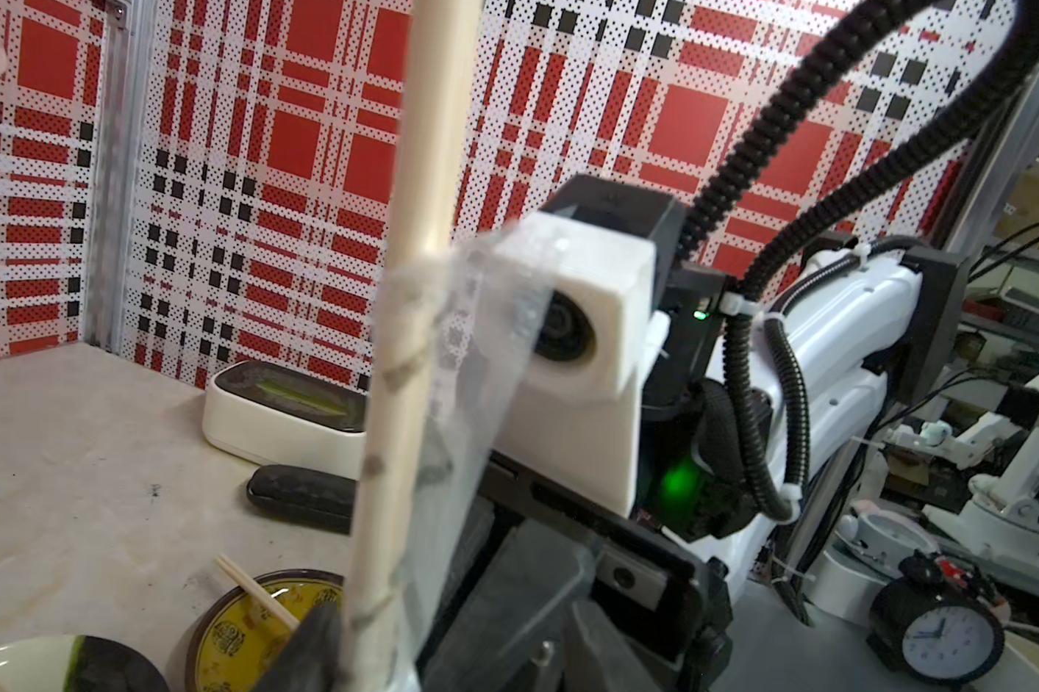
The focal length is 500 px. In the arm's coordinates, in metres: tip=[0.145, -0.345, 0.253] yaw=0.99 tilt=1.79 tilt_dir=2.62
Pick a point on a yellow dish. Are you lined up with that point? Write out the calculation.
Yellow dish: pixel (234, 651)
Spot straight below the gripper: (437, 674)
Gap right in the image ~ -0.092 m
Gap up in the image ~ 0.204 m
Image right, in the arm's axes = (cos(yaw), sin(yaw)) = (cos(0.99), sin(0.99)) = (0.549, 0.836)
Image up, in the arm's axes = (-sin(yaw), cos(yaw)) = (-0.836, 0.549)
Move = gap right * image right + gap up * image up = -0.092 * (0.549, 0.836) + 0.204 * (-0.836, 0.549) = (-0.221, 0.035) m
Target = tip + move = (0.145, -0.345) + (-0.221, 0.035) = (-0.076, -0.310) m
Length of the move = sqrt((-0.221)**2 + 0.035**2) = 0.224 m
Lined up (within 0.02 m)? 0.224 >= 0.02, so no
